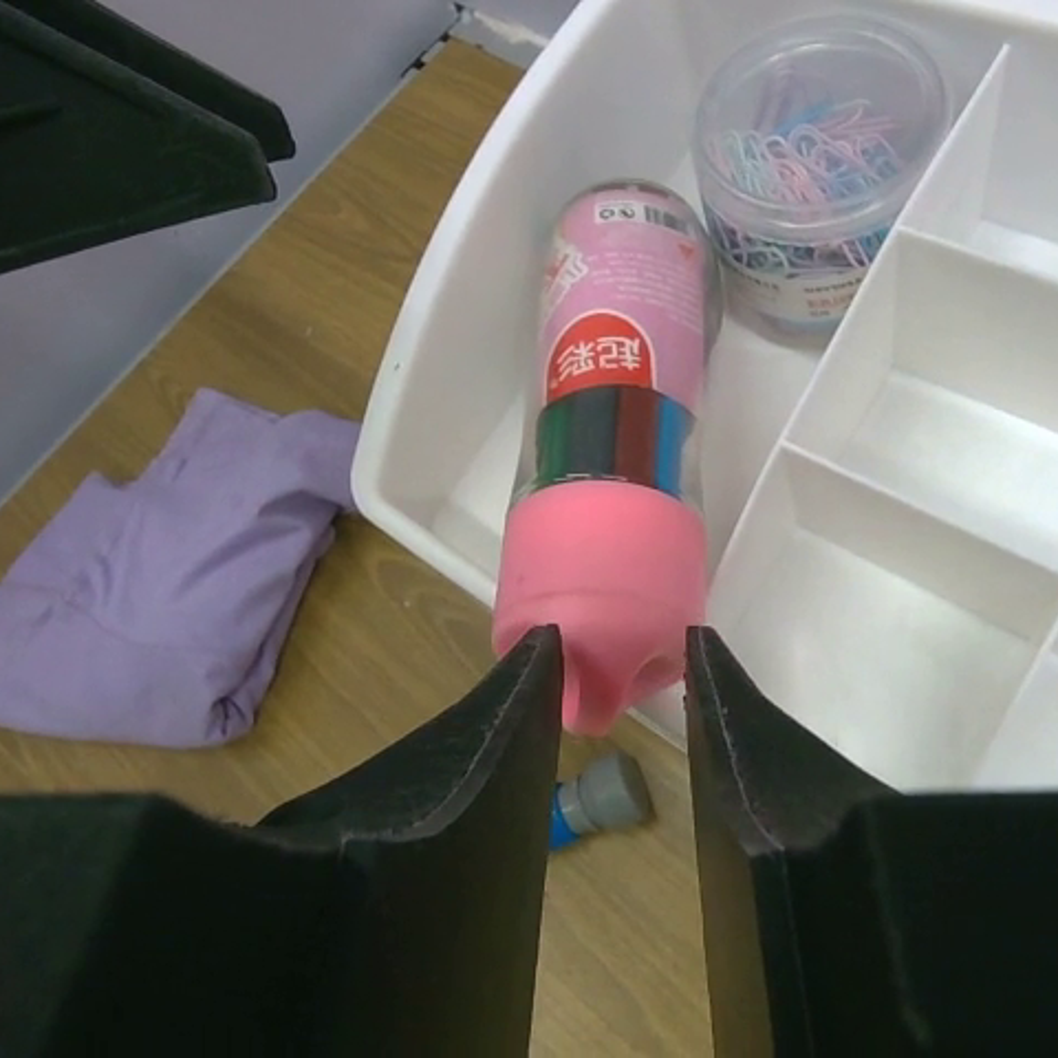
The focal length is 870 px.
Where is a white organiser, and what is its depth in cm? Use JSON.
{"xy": [1034, 530], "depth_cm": 20.8}
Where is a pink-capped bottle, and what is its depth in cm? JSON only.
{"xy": [602, 563], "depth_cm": 16.0}
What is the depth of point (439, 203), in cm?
56.8
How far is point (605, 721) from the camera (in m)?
0.168
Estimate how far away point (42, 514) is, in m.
0.550
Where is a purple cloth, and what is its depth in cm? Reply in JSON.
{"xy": [137, 622], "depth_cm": 45.7}
